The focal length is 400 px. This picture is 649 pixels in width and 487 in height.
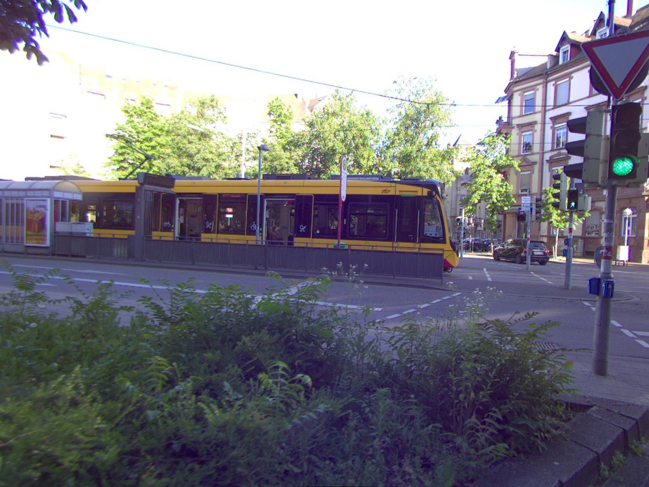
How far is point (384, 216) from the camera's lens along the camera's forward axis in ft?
46.2

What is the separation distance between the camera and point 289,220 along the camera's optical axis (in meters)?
18.1

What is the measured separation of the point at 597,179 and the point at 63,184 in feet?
61.4

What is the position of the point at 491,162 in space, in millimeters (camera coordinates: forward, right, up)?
(36312, 15452, 7168)

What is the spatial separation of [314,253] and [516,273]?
807cm

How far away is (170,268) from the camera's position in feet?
42.2

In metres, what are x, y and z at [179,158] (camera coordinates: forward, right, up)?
(38.53, -13.62, 7.68)

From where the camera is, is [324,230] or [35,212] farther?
[35,212]

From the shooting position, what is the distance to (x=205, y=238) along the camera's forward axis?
14062mm

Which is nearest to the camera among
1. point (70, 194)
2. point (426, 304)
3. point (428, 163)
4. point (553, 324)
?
point (553, 324)

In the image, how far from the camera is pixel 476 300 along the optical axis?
348 inches

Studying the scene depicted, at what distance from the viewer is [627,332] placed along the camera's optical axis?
6501 mm

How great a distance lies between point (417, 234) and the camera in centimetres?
1375

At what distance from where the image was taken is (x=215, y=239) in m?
13.9

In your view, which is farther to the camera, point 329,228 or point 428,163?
point 428,163

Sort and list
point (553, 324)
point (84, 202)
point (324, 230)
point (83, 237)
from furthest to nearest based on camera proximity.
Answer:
point (84, 202) → point (83, 237) → point (324, 230) → point (553, 324)

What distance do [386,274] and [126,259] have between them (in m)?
9.21

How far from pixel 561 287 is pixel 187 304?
9849mm

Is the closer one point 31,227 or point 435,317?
point 435,317

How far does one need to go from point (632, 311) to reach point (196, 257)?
41.1ft

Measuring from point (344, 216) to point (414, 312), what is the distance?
24.2 ft

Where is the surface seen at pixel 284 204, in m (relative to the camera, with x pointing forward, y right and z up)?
(17.91, -1.75, 1.67)

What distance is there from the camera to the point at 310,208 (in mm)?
14997
